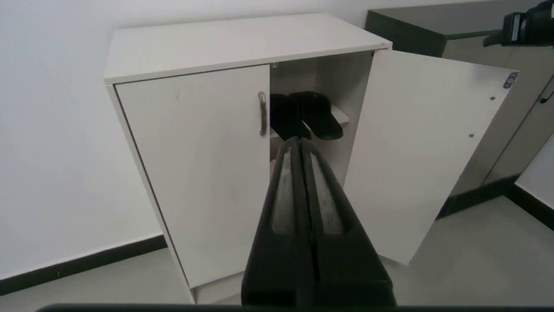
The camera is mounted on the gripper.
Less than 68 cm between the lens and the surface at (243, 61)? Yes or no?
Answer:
yes
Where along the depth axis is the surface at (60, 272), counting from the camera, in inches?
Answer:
36.8 in
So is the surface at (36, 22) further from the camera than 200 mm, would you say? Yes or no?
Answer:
yes
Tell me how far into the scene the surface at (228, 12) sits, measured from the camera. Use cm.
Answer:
67.5 cm
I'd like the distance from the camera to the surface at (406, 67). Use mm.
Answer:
606 mm
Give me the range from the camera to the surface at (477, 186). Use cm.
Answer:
129.4 cm
